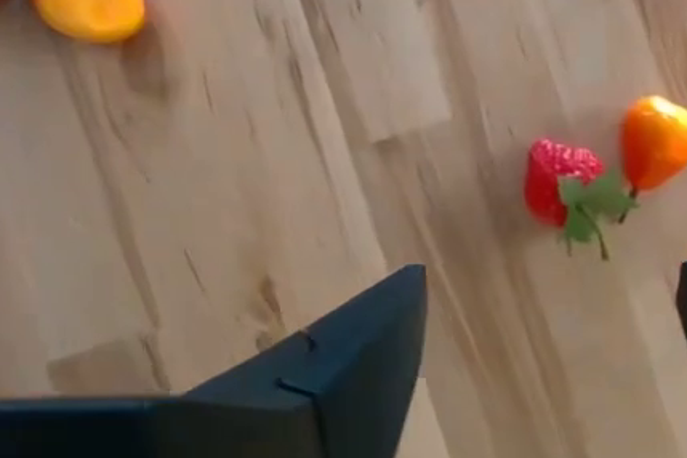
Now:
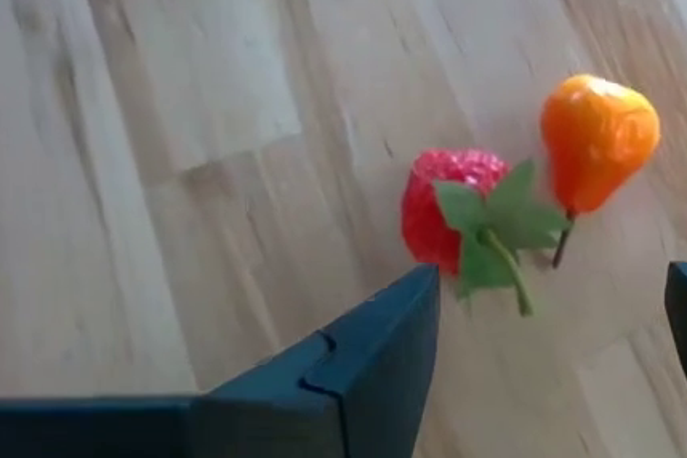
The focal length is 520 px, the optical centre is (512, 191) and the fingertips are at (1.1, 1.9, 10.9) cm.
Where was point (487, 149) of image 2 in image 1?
[582, 141]
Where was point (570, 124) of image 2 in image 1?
[642, 133]
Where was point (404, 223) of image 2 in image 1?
[526, 193]
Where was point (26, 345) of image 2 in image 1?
[292, 254]
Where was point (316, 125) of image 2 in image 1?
[461, 112]
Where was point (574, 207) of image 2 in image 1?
[639, 186]
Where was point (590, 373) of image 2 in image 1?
[637, 292]
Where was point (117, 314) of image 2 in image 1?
[342, 238]
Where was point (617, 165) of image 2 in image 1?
[672, 164]
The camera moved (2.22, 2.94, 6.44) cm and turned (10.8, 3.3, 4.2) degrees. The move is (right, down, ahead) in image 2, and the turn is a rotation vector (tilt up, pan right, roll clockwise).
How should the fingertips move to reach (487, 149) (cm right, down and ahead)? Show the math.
Match in image 1: (582, 141)
Lens distortion: small
With the camera's turn undone = (582, 141) rotated by (-10.8, -3.3, -4.2) degrees = (551, 235)
Disparity in y = 235 - 149 = 86 px
Pixels from centre = 235 - 191 = 44 px
Depth = (focal length * move down - pixels from centre * move ahead) / disparity = (520 * 2.94 - 44 * 6.44) / 86 = (1528.8 - 283.36) / 86 = 1245.44 / 86 = 14.5 cm
Right of the camera = (x - centre x) * depth / focal length = (487 - 512) * 14.5 / 520 = -0.7 cm
Down from the camera = (y - centre y) * depth / focal length = (149 - 191) * 14.5 / 520 = -1.2 cm
From the fingertips = (right, down, depth) - fingertips = (-0.7, -1.2, 14.5) - (1.1, 1.9, 10.9) = (-1.8, -3.1, 3.6) cm
Would the fingertips close on that exact spot? no
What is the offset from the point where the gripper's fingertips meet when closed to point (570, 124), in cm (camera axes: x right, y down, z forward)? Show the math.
Match in image 1: (642, 133)
Lens distortion: small
With the camera's turn undone = (642, 133) rotated by (-10.8, -3.3, -4.2) degrees = (609, 223)
Disparity in y = 223 - 124 = 99 px
Pixels from centre = 223 - 191 = 32 px
Depth = (focal length * move down - pixels from centre * move ahead) / disparity = (520 * 2.94 - 32 * 6.44) / 99 = (1528.8 - 206.08) / 99 = 1322.72 / 99 = 13.4 cm
Right of the camera = (x - centre x) * depth / focal length = (570 - 512) * 13.4 / 520 = 1.5 cm
Down from the camera = (y - centre y) * depth / focal length = (124 - 191) * 13.4 / 520 = -1.7 cm
From the fingertips = (right, down, depth) - fingertips = (1.5, -1.7, 13.4) - (1.1, 1.9, 10.9) = (0.4, -3.6, 2.5) cm
Would the fingertips close on that exact spot? no
